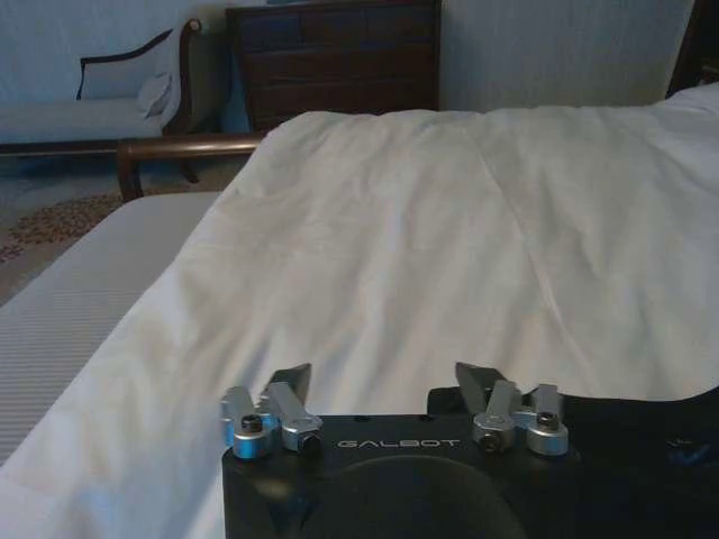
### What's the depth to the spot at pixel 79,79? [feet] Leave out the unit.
9.9

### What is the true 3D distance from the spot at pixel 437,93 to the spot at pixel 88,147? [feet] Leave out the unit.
6.6

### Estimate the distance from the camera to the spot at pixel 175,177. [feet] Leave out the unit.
8.8

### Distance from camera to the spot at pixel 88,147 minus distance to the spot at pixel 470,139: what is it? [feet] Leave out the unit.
5.2

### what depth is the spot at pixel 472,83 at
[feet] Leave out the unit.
9.6

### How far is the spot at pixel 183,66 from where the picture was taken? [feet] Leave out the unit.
7.5

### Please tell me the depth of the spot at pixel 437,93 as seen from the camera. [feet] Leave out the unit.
8.3

